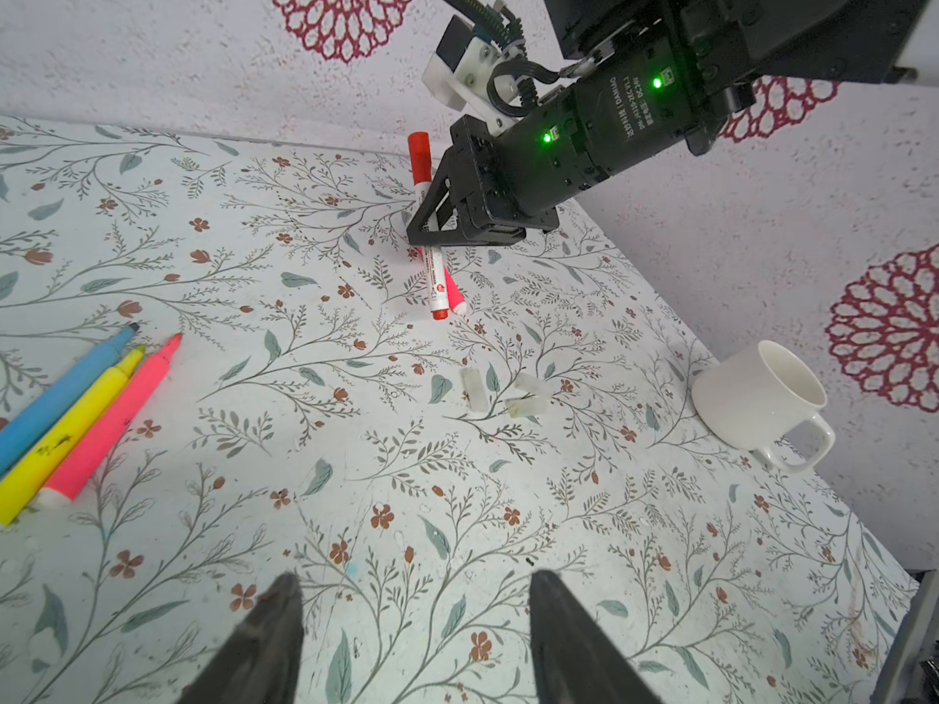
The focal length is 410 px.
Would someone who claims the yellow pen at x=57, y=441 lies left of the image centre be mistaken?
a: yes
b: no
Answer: b: no
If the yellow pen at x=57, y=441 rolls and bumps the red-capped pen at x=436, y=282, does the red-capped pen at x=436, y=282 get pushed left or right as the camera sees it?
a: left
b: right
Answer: b: right
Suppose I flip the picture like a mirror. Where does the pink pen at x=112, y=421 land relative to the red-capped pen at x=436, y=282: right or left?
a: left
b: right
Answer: b: right
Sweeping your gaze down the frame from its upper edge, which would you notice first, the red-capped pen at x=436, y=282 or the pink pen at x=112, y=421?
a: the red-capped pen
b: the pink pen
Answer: a: the red-capped pen
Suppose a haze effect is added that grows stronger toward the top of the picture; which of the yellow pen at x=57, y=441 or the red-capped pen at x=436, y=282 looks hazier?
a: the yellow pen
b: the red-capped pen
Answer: b: the red-capped pen
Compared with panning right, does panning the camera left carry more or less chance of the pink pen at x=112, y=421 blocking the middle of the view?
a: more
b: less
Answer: a: more
